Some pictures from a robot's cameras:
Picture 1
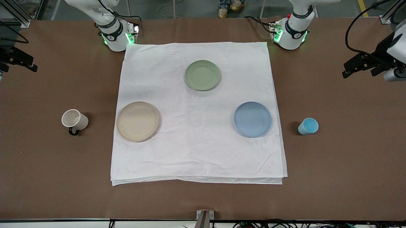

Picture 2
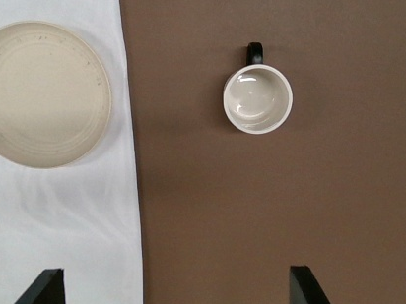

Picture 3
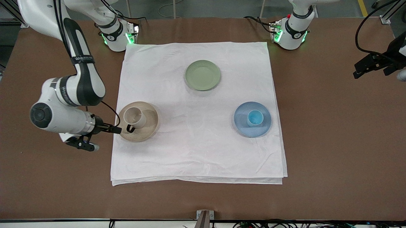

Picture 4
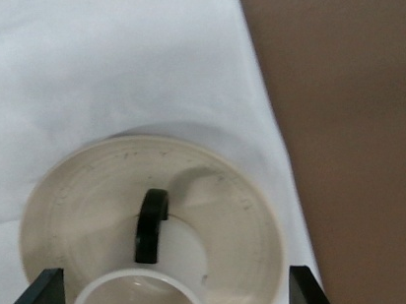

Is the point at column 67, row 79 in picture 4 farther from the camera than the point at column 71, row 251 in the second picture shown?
No.
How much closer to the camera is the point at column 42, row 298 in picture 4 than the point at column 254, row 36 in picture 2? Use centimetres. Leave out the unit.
45.4
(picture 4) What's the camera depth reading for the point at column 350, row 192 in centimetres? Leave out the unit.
33.2
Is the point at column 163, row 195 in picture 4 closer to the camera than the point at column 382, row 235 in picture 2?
Yes.
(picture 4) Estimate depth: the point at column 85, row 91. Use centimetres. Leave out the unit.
31.1
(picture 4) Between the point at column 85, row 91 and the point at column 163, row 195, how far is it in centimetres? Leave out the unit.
10.7
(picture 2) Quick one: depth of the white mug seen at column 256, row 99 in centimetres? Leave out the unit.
60.1
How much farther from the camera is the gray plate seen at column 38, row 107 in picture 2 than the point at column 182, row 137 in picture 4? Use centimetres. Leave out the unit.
28.4
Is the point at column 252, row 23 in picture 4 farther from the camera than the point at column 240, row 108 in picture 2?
No.
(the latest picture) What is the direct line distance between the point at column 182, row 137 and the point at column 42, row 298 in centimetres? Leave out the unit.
20.1
